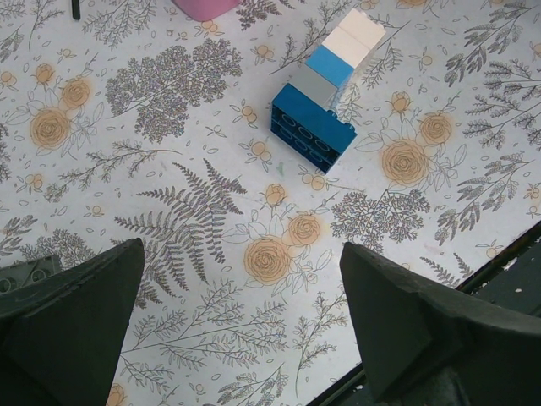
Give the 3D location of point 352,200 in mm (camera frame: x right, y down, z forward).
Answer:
(70, -2, 321)

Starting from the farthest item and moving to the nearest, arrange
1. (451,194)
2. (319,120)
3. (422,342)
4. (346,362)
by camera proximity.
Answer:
(451,194), (346,362), (319,120), (422,342)

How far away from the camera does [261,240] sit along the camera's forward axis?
316mm

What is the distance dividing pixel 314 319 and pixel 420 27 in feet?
0.922

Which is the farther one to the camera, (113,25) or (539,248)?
(113,25)

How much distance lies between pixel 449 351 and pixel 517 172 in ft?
1.028

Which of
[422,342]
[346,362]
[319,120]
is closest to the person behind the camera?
[422,342]

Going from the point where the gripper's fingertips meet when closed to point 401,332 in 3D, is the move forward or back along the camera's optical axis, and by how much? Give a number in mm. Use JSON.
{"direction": "back", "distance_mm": 53}

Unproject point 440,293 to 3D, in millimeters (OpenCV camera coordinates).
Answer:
(43, 23, 94)

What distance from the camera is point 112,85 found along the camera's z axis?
0.335m

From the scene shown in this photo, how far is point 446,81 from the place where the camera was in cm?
33.8

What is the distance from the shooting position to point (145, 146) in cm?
32.7

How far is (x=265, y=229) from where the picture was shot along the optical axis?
1.040 feet

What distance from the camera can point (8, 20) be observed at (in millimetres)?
343

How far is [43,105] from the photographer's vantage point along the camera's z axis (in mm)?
331

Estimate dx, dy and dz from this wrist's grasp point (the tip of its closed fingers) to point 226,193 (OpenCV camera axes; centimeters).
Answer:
(-2.7, -2.9, 17.3)

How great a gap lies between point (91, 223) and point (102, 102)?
0.375 ft

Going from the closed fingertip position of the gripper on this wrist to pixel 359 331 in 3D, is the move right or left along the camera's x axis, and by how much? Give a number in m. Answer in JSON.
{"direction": "right", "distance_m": 0.044}

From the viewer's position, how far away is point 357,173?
1.066 ft

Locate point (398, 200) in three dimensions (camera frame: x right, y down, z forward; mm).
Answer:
(110, -2, 322)

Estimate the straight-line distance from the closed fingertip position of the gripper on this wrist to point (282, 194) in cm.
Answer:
17.7

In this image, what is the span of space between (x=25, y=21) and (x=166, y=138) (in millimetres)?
192

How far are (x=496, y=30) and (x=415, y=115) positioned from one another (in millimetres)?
111

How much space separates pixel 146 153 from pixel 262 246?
0.443 ft

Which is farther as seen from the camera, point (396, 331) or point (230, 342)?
point (230, 342)

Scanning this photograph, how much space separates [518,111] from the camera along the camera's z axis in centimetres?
33.4

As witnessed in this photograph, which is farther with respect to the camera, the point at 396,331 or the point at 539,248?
the point at 539,248
